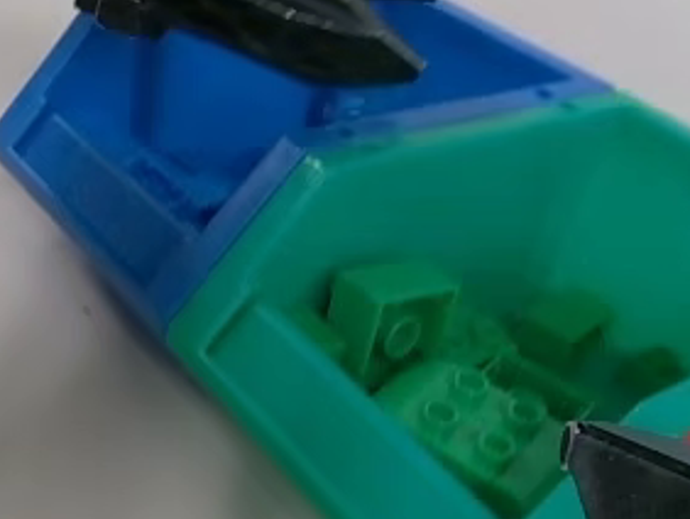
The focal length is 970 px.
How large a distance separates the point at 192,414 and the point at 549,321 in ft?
0.42

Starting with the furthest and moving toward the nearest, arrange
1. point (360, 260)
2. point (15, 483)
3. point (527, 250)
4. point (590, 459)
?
point (527, 250)
point (360, 260)
point (15, 483)
point (590, 459)

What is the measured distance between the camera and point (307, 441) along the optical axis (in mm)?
244

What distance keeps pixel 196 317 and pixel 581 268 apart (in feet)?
0.49

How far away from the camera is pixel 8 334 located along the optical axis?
295 mm

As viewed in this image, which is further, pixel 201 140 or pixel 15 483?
pixel 201 140

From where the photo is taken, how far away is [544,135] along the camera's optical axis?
32.4 centimetres

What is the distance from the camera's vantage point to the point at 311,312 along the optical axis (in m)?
0.28

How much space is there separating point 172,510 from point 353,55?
0.13 metres

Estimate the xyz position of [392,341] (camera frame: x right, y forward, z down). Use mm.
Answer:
(13, 285, 24)

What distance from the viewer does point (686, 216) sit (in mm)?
333

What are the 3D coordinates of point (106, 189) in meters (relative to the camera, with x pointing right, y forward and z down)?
(-0.075, 0.302, -0.022)

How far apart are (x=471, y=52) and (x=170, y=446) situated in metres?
0.19

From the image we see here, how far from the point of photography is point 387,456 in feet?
0.76

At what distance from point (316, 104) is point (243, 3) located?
158 mm

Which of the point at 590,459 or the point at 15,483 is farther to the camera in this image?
the point at 15,483

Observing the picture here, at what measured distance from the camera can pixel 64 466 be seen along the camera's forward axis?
0.25m

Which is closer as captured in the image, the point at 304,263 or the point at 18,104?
the point at 304,263

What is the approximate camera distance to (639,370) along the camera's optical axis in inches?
13.19

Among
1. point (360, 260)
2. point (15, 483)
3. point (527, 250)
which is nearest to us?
point (15, 483)

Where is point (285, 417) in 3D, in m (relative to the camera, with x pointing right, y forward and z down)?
(-0.015, 0.248, 0.040)

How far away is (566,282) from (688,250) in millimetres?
42

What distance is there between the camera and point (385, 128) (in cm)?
28.9
